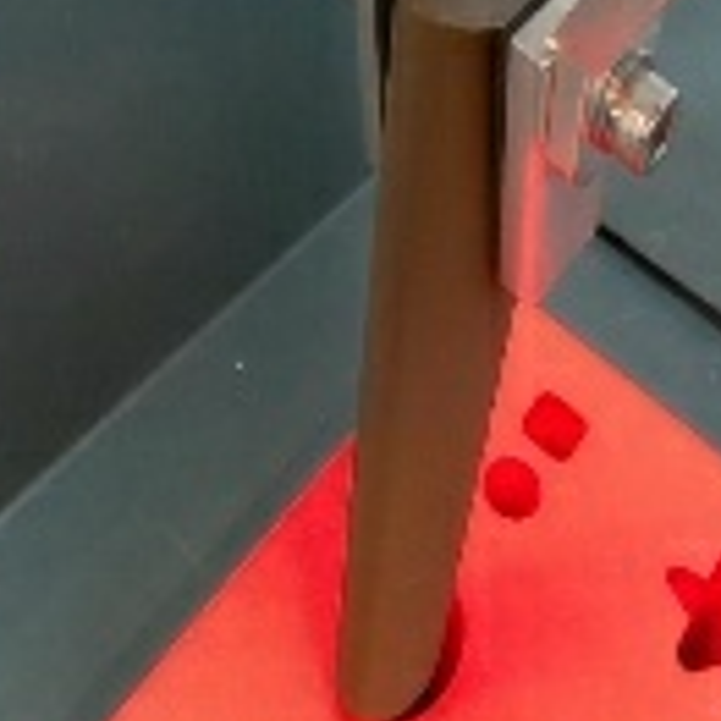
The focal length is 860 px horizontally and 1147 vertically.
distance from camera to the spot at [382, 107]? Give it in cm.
approximately 13.2 cm
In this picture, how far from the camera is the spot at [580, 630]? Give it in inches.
approximately 9.4 in
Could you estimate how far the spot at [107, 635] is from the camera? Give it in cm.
approximately 28.6 cm
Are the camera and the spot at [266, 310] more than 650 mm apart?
no
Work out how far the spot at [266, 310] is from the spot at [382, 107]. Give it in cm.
approximately 23.4 cm
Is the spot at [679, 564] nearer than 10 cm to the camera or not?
no
